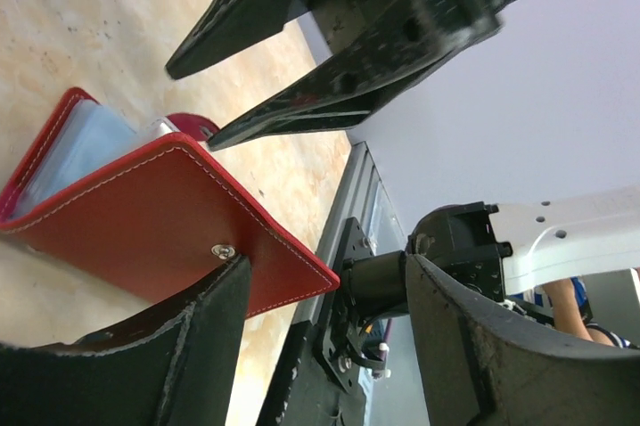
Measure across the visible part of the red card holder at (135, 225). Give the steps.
Actual size ≈ 13.1 cm
Edge pixels: (32, 144), (338, 282)
Apparent size = √((338 - 32)² + (282 - 144)²) = 336 px
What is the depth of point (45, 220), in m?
0.122
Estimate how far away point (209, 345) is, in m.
0.097
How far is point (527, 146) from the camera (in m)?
0.588
